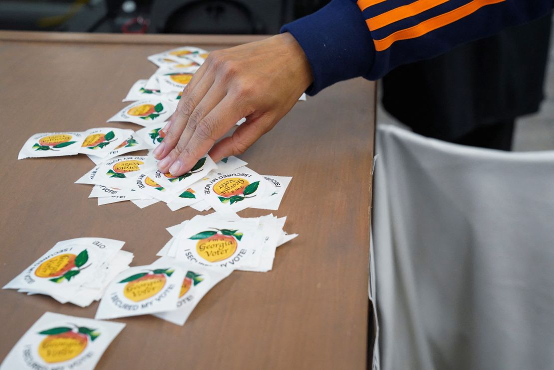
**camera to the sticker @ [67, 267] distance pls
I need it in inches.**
16.6 inches.

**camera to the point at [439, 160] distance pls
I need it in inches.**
19.3 inches.

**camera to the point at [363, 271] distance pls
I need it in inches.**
16.4 inches.

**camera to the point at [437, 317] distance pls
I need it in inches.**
20.6 inches.

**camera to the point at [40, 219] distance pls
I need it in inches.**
18.2 inches.

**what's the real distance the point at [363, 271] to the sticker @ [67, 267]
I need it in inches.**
6.3 inches.

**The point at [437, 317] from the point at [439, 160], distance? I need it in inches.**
4.4 inches.

